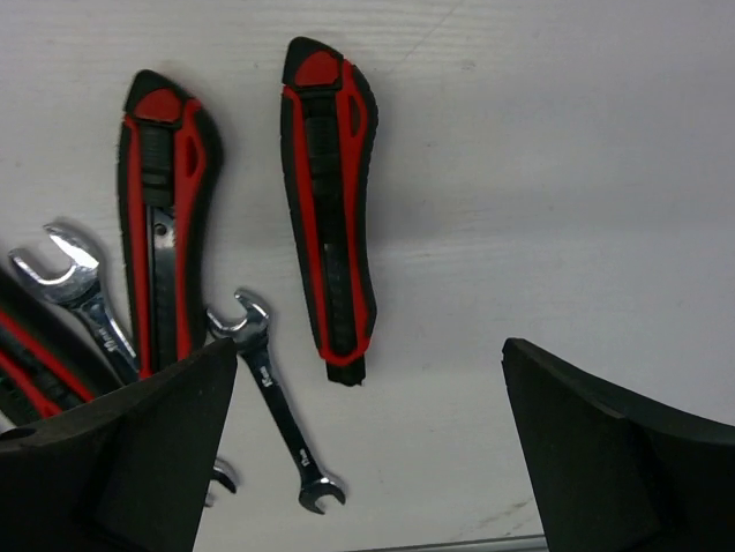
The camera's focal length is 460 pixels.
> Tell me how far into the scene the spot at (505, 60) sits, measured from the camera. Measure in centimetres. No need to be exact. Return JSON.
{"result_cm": 19}
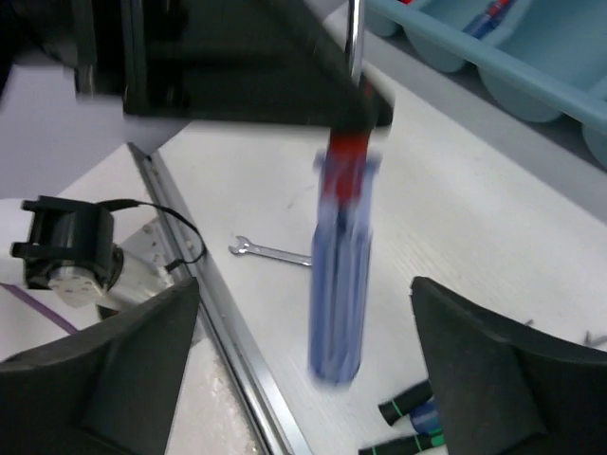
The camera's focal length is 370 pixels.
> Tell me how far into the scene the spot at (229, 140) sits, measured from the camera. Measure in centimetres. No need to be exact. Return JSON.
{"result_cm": 55}
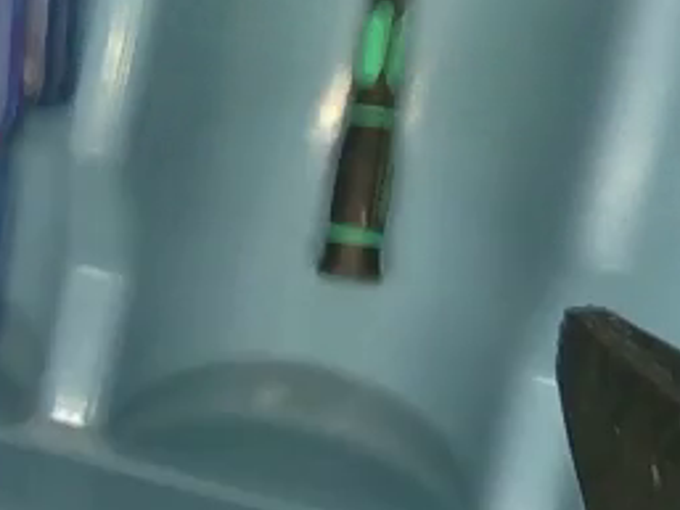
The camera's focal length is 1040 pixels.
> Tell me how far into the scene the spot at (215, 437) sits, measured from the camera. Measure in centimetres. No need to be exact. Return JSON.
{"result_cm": 29}
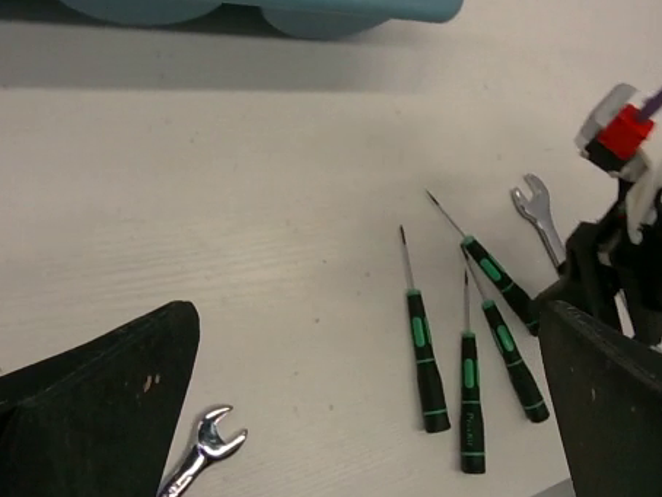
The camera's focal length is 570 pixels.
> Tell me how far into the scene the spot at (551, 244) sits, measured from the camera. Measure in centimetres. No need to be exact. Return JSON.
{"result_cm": 47}
